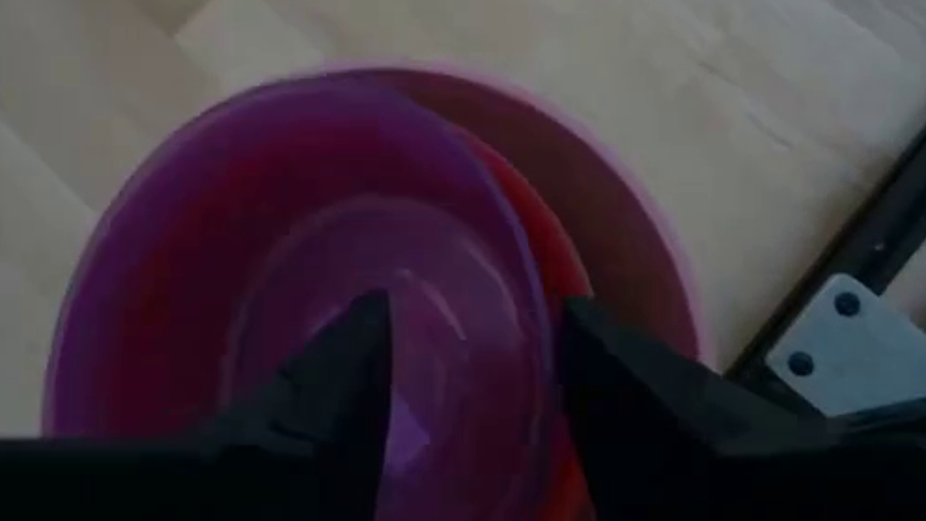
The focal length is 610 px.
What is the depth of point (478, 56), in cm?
29.0
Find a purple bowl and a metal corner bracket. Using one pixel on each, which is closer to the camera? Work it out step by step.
Purple bowl: at (280, 271), depth: about 13.6 cm
Metal corner bracket: at (839, 335), depth: about 23.7 cm
Depths: 13.6 < 23.7
Closer to the camera: purple bowl
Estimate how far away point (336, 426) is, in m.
0.065
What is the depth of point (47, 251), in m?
0.287
